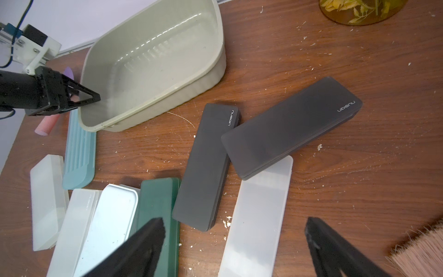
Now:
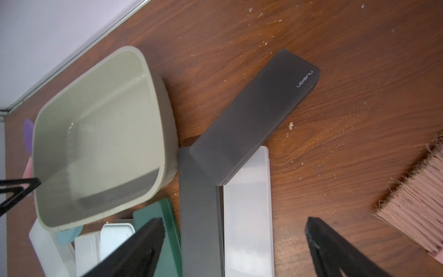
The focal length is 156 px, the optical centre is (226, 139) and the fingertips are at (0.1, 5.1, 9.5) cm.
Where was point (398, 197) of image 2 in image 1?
[417, 247]
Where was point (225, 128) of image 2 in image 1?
[260, 128]
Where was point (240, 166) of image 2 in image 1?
[266, 167]
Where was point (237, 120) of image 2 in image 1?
[273, 124]
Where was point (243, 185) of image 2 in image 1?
[261, 187]
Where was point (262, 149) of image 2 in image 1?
[288, 159]
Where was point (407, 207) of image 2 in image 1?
[425, 260]
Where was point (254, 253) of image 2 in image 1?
[254, 259]
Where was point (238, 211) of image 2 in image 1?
[250, 211]
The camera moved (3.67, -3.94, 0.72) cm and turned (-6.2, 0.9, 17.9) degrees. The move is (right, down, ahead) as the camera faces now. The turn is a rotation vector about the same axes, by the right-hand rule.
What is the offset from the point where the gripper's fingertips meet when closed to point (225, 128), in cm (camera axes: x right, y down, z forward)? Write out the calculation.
In image 1: (260, 128)
Lens distortion: small
With the camera's turn undone = (260, 128) rotated by (6.2, -0.9, -17.9) degrees = (250, 101)
Shift in y = 101 - 128 = -27 px
Pixels from centre = 101 - 139 = -38 px
Depth = (focal length * move down - pixels from centre * move ahead) / shift = (156 * (-3.94) - (-38) * 0.72) / (-27) = (-614.64 - (-27.36)) / (-27) = -587.28 / (-27) = 21.8 cm
Right of the camera = (x - centre x) * depth / focal length = (225 - 226) * 21.8 / 156 = -0.1 cm
Down from the camera = (y - centre y) * depth / focal length = (128 - 139) * 21.8 / 156 = -1.5 cm
Offset = (right, down, depth) - fingertips = (-0.1, -1.5, 21.8) - (0.1, 5.1, 9.5) = (-0.2, -6.6, 12.3) cm
Between the fingers? no
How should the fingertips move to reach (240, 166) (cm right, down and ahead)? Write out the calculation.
In image 1: (266, 167)
Lens distortion: small
With the camera's turn undone = (266, 167) rotated by (6.2, -0.9, -17.9) degrees = (267, 137)
Shift in y = 137 - 166 = -29 px
Pixels from centre = 137 - 139 = -2 px
Depth = (focal length * move down - pixels from centre * move ahead) / shift = (156 * (-3.94) - (-2) * 0.72) / (-29) = (-614.64 - (-1.44)) / (-29) = -613.2 / (-29) = 21.1 cm
Right of the camera ~ 1.9 cm
Down from the camera ~ 3.5 cm
Offset = (right, down, depth) - fingertips = (1.9, 3.5, 21.1) - (0.1, 5.1, 9.5) = (1.8, -1.6, 11.6) cm
Between the fingers? no
